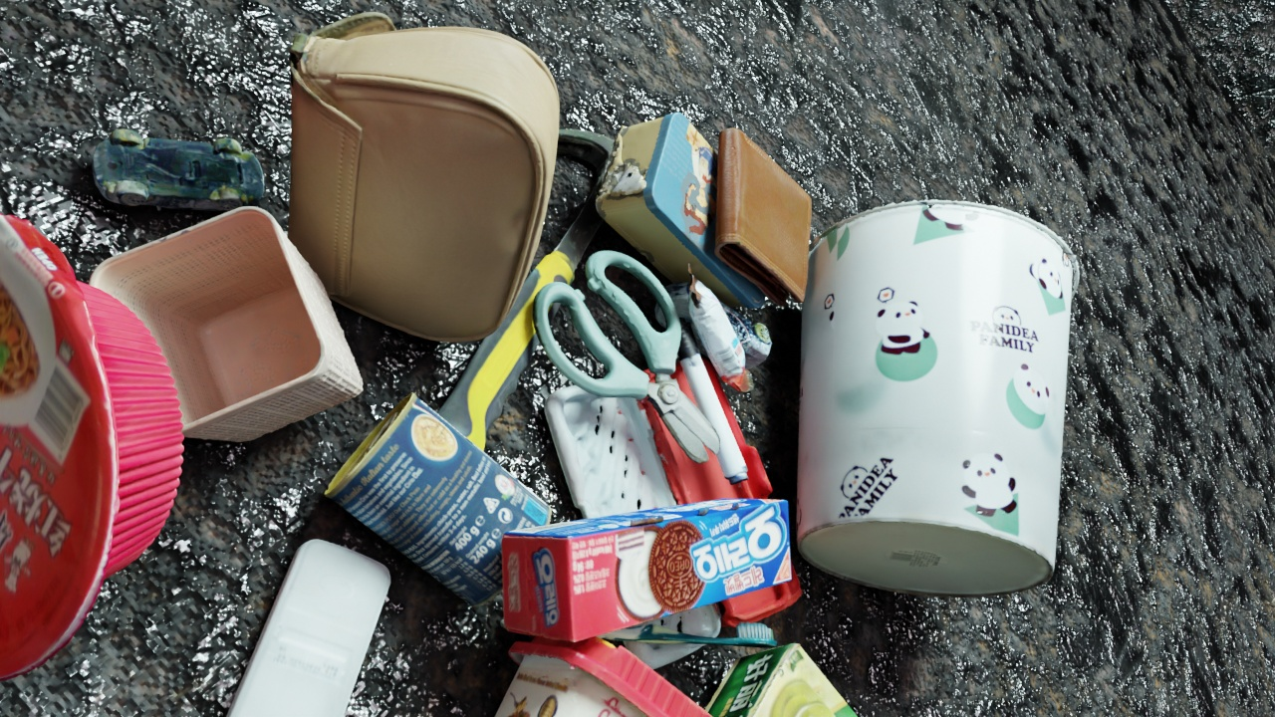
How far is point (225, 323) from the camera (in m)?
0.430
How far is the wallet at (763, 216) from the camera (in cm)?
72.4
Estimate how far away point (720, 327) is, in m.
0.678
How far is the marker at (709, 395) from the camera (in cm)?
67.2
